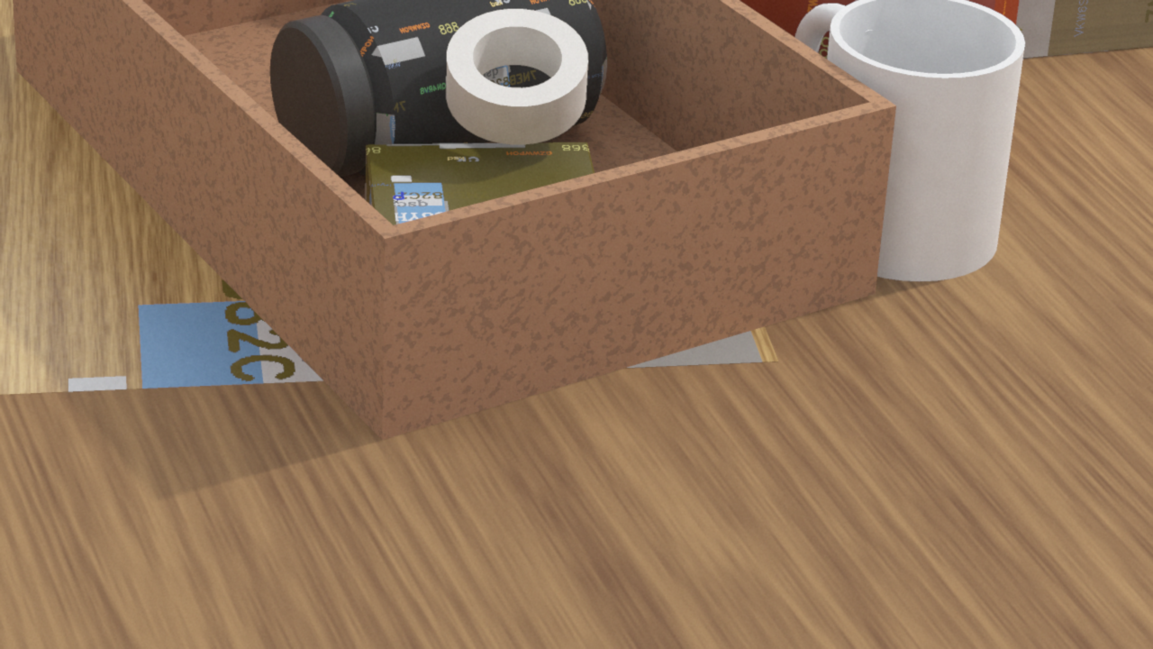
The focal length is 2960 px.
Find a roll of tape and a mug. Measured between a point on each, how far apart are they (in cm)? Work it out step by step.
Roll of tape: pixel (512, 105), depth ≈ 103.9 cm
Mug: pixel (933, 122), depth ≈ 103.0 cm
Offset in the image plane ≈ 14.7 cm
Depth offset = 103.9 - 103.0 = 0.9 cm
Distance = sqrt(offset in the image plane^2 + depth offset^2) = sqrt(14.7^2 + 0.9^2) = 14.7 cm
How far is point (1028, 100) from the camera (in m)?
1.19
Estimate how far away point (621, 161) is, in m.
1.12
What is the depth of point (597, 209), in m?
0.96
